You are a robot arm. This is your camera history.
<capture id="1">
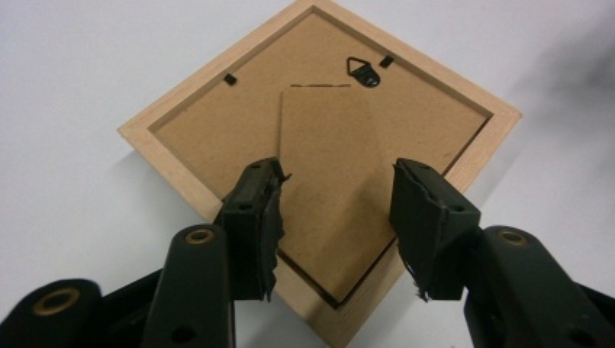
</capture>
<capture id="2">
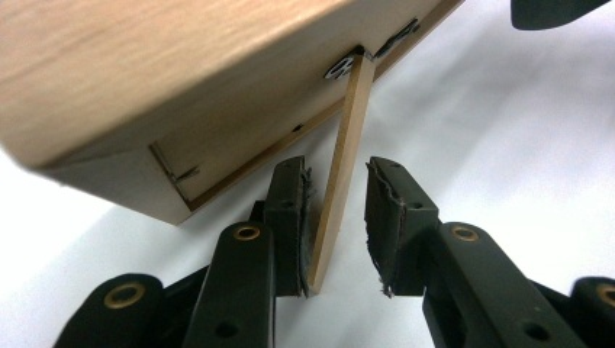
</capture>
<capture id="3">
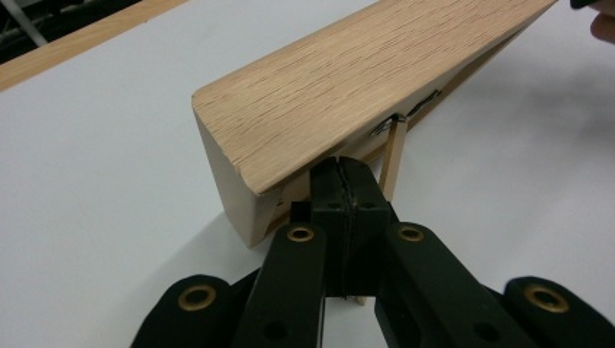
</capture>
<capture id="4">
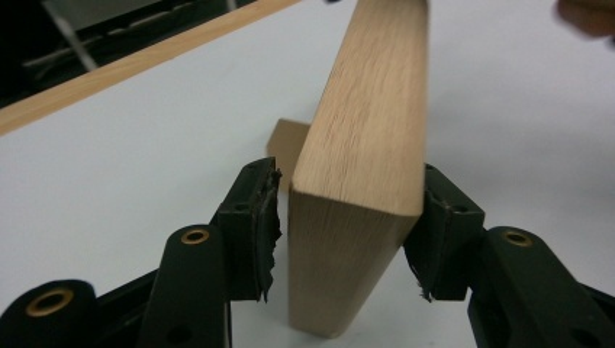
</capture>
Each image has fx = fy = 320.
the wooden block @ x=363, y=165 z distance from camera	0.08 meters
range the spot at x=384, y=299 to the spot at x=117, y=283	0.16 meters
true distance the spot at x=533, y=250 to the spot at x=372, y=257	0.04 meters
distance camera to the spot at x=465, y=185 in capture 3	0.19 meters
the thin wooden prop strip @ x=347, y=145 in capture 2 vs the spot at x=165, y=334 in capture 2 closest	the spot at x=165, y=334 in capture 2
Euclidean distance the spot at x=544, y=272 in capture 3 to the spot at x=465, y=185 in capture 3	0.06 meters
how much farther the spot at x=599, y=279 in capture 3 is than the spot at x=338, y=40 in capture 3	0.05 meters
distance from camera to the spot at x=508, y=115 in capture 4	0.25 meters
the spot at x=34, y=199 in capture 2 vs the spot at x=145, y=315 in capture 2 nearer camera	the spot at x=145, y=315 in capture 2
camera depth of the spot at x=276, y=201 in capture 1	0.09 meters
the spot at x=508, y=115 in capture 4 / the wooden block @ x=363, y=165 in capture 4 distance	0.24 meters
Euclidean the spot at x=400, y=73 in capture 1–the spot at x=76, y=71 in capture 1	0.18 meters
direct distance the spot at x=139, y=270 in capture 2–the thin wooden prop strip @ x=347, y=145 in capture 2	0.10 meters
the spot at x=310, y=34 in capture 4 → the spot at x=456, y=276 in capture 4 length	0.35 meters
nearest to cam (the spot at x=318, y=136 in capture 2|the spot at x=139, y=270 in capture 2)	the spot at x=139, y=270 in capture 2
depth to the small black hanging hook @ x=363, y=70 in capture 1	0.14 meters
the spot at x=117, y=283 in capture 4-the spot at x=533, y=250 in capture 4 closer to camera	the spot at x=533, y=250 in capture 4
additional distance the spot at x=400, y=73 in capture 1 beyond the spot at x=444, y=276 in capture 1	0.07 meters
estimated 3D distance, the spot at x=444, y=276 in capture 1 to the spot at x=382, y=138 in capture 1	0.07 meters
